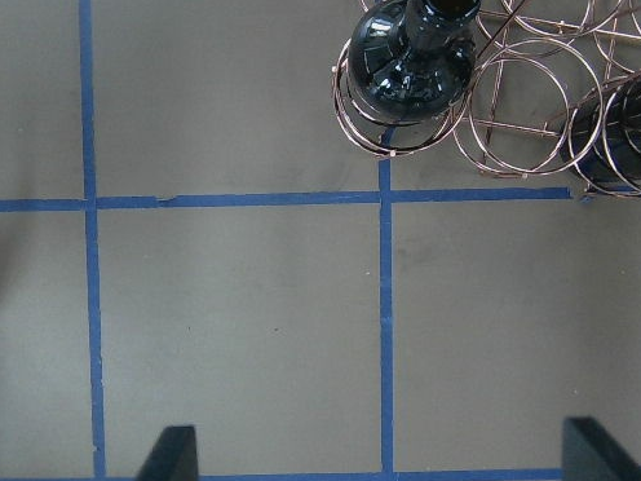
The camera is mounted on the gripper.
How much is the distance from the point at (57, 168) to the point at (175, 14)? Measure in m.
0.160 m
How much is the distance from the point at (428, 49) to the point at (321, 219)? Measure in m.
0.237 m
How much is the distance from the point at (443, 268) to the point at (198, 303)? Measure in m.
0.207 m
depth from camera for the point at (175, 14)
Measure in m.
0.480 m
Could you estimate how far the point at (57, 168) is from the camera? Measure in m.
0.497 m
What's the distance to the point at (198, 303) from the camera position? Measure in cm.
50.5 cm
